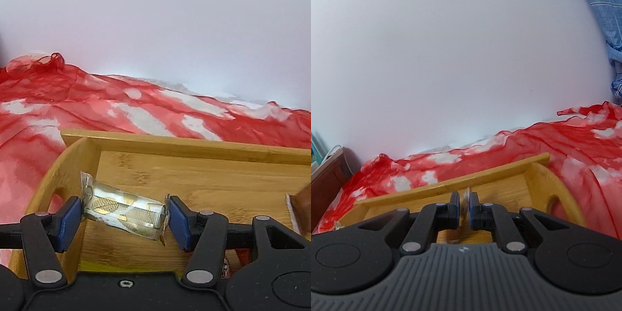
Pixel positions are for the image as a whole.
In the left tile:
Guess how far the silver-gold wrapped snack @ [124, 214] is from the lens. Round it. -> About 14 cm.
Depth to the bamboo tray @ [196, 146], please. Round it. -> About 26 cm.
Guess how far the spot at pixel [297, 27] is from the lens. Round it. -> About 41 cm.
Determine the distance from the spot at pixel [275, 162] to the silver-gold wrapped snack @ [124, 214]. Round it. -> About 21 cm.
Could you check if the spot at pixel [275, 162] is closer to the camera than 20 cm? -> No.
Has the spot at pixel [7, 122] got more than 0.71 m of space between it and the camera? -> No.
